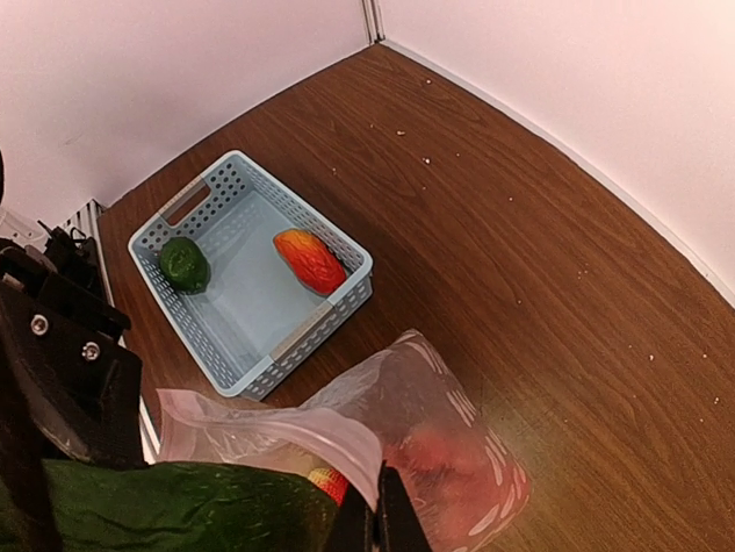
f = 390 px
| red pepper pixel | <309, 259> |
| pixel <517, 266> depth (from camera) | 46 cm. |
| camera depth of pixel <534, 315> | 43 cm. |
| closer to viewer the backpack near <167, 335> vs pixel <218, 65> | Can't see any backpack. |
